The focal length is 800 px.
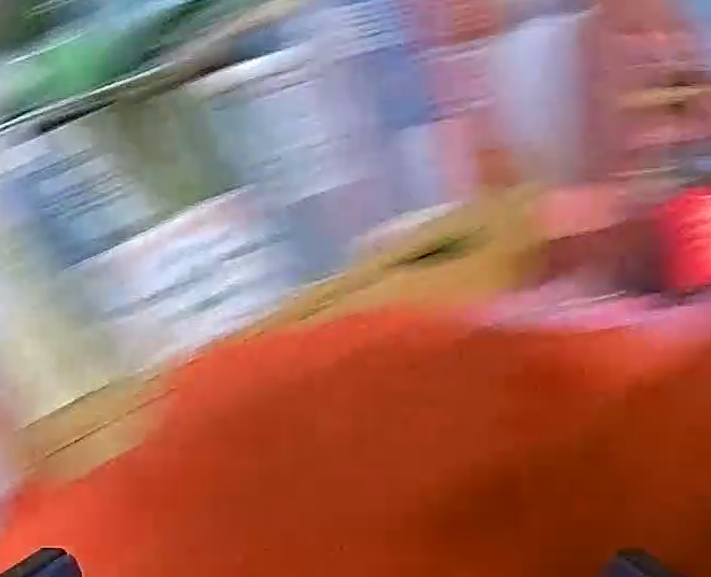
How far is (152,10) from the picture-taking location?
0.634 meters

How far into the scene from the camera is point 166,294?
556mm

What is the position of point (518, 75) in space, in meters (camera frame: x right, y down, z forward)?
(0.145, -0.193, 0.698)

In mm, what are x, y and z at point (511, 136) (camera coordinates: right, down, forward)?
(143, -142, 726)

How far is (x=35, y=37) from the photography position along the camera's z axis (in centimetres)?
63.1

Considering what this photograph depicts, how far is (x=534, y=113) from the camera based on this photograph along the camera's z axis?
2.297ft

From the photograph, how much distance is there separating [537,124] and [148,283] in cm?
37.0

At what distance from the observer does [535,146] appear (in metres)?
0.711

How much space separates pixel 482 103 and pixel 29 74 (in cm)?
40.5

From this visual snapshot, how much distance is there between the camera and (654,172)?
0.580 meters

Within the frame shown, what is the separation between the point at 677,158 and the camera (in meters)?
0.583

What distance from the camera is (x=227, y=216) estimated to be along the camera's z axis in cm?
58.7

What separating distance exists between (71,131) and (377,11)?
288mm

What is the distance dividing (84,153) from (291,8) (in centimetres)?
21.1

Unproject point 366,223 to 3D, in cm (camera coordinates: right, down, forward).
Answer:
(0.9, -5.5, 67.5)

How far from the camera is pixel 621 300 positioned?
585 millimetres
